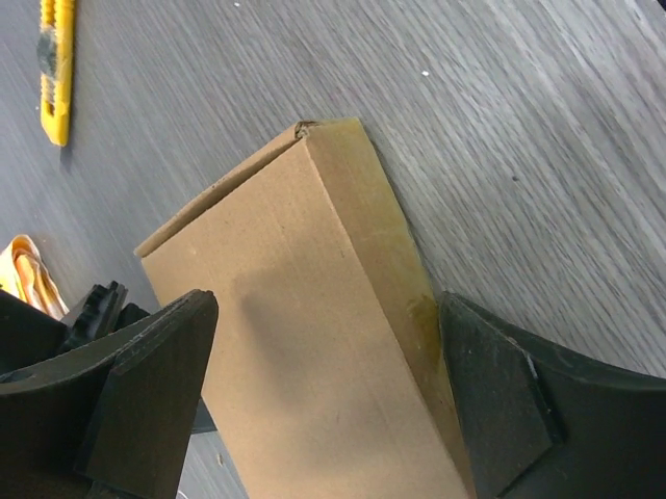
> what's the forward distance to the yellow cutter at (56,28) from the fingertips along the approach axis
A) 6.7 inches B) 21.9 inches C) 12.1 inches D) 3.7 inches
A) 6.7 inches
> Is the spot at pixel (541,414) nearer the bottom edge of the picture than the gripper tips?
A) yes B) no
A) yes
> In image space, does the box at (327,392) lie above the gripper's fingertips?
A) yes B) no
B) no
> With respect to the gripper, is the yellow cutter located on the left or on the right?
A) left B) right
A) left
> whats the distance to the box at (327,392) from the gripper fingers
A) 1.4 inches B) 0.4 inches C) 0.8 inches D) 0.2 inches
A) 1.4 inches
